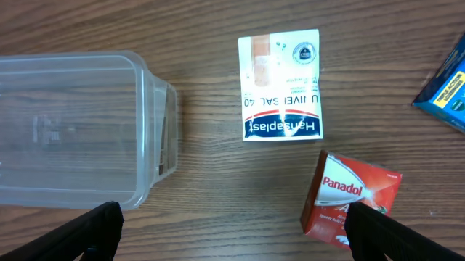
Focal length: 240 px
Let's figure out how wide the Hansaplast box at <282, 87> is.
The Hansaplast box at <282, 87>: about 7 cm.
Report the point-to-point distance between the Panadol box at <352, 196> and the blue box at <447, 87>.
About 13 cm, straight-line.
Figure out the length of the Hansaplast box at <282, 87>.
Probably 11 cm.
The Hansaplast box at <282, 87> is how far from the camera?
Looks like 23 cm.
